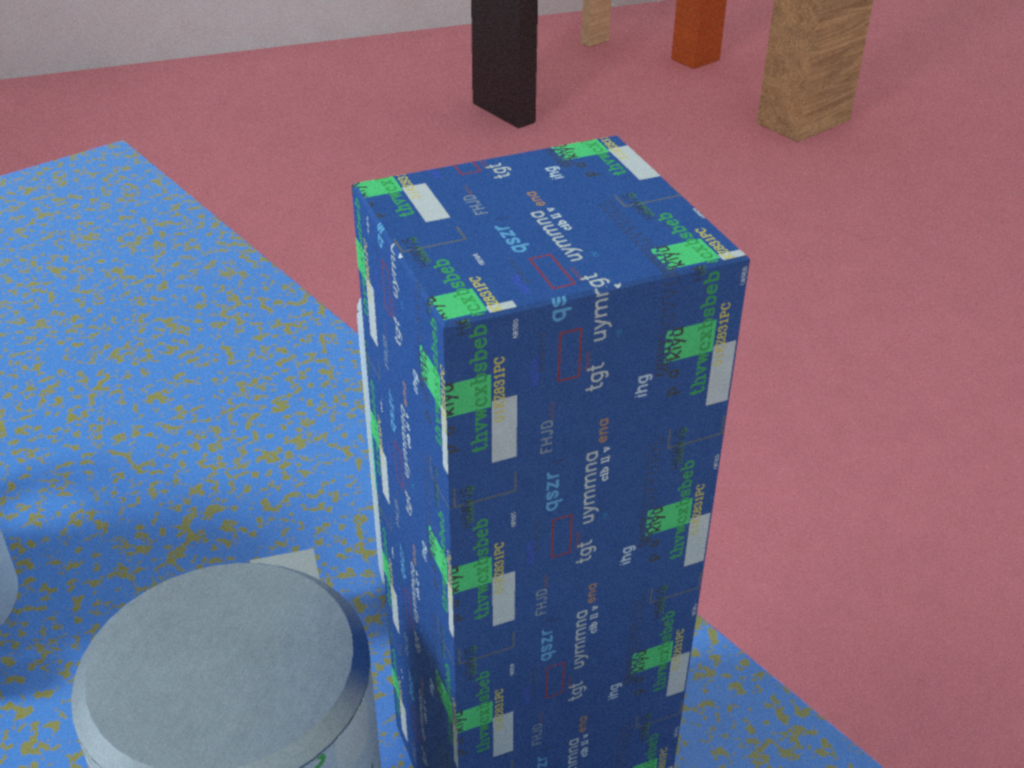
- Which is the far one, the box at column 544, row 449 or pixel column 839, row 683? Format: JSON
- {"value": "pixel column 839, row 683"}
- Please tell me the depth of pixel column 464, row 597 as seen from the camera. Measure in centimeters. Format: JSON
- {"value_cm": 29.0}
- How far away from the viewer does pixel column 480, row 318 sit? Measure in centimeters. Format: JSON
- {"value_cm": 24.2}
